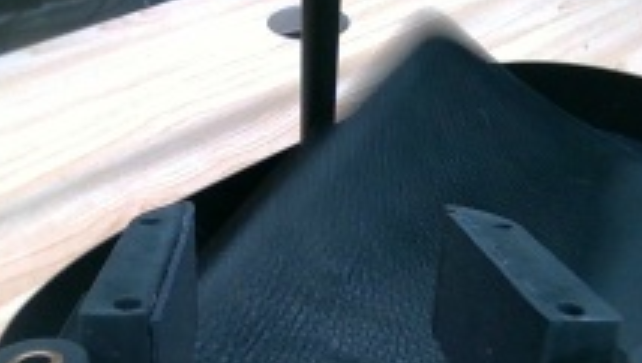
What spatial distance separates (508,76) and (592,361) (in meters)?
0.22

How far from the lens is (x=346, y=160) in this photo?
22.5 centimetres

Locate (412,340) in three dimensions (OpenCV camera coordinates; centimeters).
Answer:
(2.5, 4.5, 18.5)

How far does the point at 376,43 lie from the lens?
38.6 cm

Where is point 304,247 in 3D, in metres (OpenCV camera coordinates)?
(-0.006, 0.021, 0.201)

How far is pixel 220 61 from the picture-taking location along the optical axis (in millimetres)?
365

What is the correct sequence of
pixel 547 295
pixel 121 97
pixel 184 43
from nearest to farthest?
pixel 547 295 → pixel 121 97 → pixel 184 43

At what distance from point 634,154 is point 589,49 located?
0.11 m

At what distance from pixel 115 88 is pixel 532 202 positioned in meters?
0.21

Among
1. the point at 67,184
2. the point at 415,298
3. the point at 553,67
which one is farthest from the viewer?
the point at 553,67

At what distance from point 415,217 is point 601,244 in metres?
0.08

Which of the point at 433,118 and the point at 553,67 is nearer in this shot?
the point at 433,118

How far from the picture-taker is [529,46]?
38.7 cm

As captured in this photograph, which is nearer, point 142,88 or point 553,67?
point 553,67

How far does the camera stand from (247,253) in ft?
0.64

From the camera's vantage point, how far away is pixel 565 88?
11.91 inches

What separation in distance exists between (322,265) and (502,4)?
29.6 cm

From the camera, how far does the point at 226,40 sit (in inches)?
15.17

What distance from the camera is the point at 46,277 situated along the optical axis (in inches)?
9.02

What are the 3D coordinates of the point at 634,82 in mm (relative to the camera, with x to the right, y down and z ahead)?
(132, -41, 292)

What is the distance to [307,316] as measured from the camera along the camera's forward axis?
185 mm

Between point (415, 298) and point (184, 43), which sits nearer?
point (415, 298)

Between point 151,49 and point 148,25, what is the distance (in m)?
0.03
